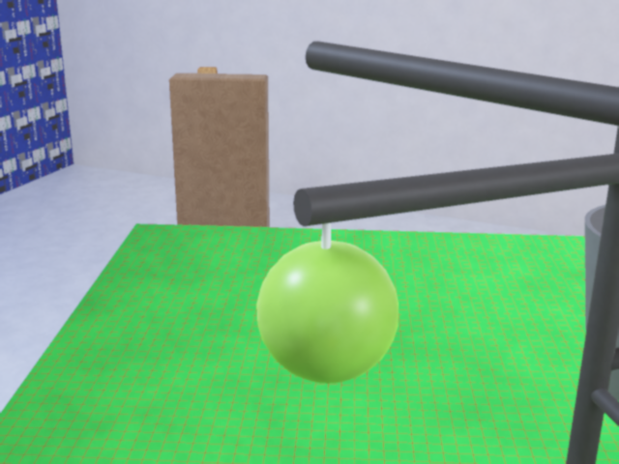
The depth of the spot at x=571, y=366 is 595 mm.
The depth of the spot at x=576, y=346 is 623 mm.
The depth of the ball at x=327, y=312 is 220 mm.
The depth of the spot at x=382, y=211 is 232 mm.
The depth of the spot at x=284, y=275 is 228 mm.
